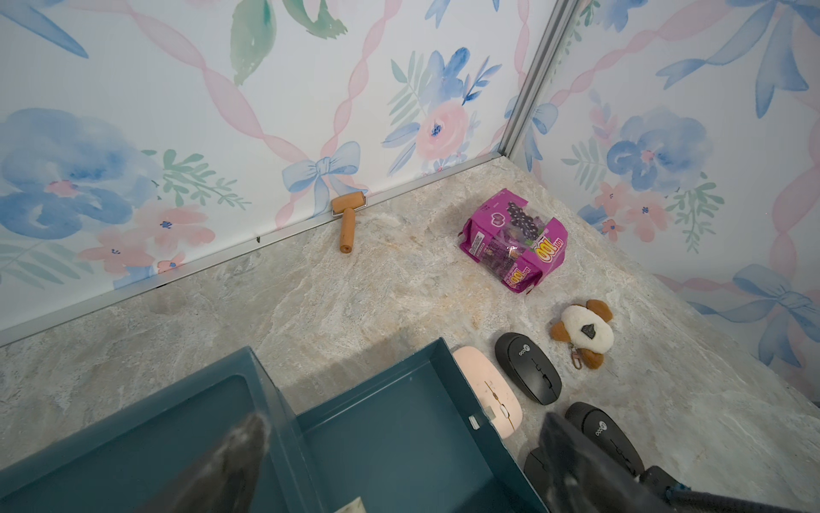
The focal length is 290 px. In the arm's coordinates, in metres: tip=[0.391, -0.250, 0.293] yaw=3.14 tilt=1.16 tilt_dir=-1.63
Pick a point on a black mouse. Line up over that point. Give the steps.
Black mouse: at (522, 358)
Spot straight below the gripper: (373, 487)
Offset right in the picture ≈ 0.191 m
Offset up in the picture ≈ 0.130 m
Picture right, in the arm's axes = (cos(yaw), sin(yaw)) = (cos(3.14), sin(3.14)) = (-1.000, 0.002)
Picture up, in the arm's axes = (-sin(yaw), cos(yaw)) = (-0.002, -1.000)
Move = offset right * picture right + offset up * picture up = 0.191 * (-1.000, 0.002) + 0.130 * (-0.002, -1.000) = (-0.191, -0.130) m
Goal = tip + move = (0.391, -0.250) + (-0.191, -0.130) = (0.200, -0.380) m
Length of the move = sqrt((-0.191)^2 + (-0.130)^2) = 0.231 m
Lined up before the move (within 0.02 m)? 0.231 >= 0.02, so no
